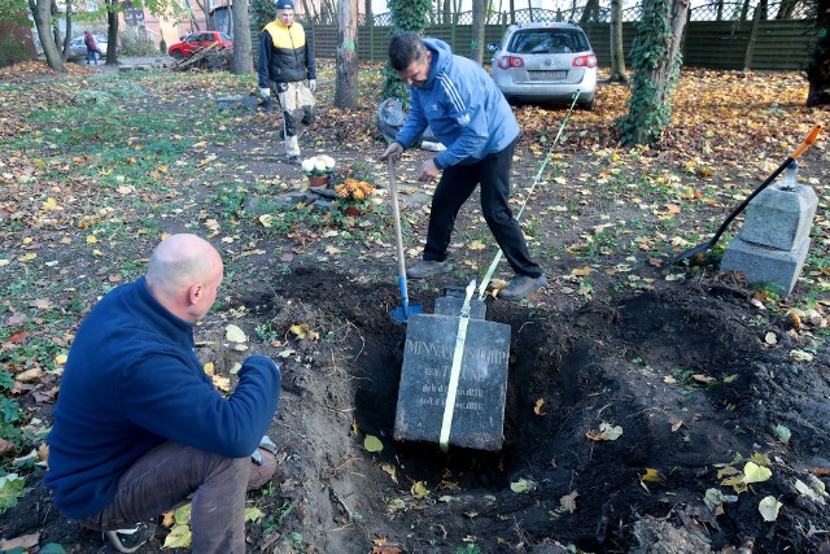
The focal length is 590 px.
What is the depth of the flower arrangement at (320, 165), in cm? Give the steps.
Edge pixels: (301, 166), (335, 164)
Physical size ≈ 35.7 cm
Size in the image = sqrt((335 - 301)^2 + (166 - 164)^2) = 34 px
Distance from the camera = focal length * physical size / size in the image = 590 * 35.7 / 34 = 619.5 cm
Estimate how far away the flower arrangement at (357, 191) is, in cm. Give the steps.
Edge pixels: (334, 188), (374, 192)
Physical size ≈ 38.9 cm
Size in the image = sqrt((374 - 334)^2 + (192 - 188)^2) = 40 px
Distance from the camera = focal length * physical size / size in the image = 590 * 38.9 / 40 = 573.8 cm
